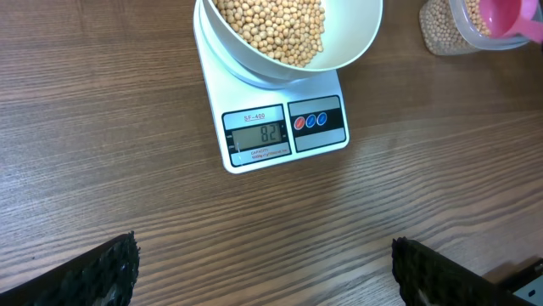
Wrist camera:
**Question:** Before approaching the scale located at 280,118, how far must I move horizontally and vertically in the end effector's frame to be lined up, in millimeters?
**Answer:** right by 8, then down by 24

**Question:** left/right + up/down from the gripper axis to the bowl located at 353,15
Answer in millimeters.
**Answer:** right by 81, then up by 75

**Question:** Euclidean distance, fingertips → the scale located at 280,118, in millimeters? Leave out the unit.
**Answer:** 211

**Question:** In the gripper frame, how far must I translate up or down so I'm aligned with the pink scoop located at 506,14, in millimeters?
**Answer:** up by 79

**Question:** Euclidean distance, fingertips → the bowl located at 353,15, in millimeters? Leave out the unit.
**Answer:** 264

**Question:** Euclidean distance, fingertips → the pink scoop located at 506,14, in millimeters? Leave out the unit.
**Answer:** 442

